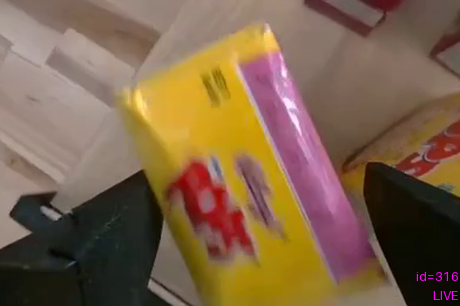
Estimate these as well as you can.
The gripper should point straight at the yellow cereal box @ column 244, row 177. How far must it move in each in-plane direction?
0.8cm left and 1.3cm up.
